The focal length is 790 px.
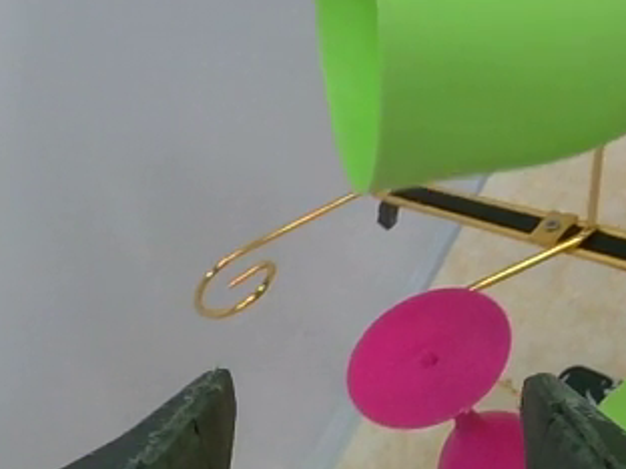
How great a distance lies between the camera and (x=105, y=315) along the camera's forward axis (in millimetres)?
557

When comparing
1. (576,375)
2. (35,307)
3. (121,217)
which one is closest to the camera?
(35,307)

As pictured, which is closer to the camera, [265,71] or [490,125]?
[490,125]

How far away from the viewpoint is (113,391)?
563 millimetres

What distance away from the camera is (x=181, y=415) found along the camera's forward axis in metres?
0.12

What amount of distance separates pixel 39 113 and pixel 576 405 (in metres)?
0.47

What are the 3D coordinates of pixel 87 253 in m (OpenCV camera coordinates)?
(-0.153, 0.014, 0.547)

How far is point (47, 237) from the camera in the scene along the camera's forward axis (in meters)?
0.52

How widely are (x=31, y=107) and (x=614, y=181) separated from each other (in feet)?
1.80

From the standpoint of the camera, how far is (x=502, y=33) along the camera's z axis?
155mm

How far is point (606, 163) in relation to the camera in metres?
0.80

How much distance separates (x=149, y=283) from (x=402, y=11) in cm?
46.1

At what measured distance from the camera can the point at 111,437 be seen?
56.2cm

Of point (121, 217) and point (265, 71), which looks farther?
point (265, 71)

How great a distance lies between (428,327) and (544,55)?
0.656 ft

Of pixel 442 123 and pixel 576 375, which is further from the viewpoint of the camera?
pixel 576 375

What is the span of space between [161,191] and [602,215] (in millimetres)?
426

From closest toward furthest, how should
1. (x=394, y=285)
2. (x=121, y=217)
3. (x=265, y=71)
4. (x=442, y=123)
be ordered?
1. (x=442, y=123)
2. (x=121, y=217)
3. (x=265, y=71)
4. (x=394, y=285)

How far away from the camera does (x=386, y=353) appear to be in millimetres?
343

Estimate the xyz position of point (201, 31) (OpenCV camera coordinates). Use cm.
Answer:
(-8.3, -15.3, 61.5)

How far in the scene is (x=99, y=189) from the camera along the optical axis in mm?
553

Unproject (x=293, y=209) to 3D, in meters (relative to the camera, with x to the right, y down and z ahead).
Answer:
(-0.016, -0.021, 0.693)

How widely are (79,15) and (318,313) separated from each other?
1.056 feet
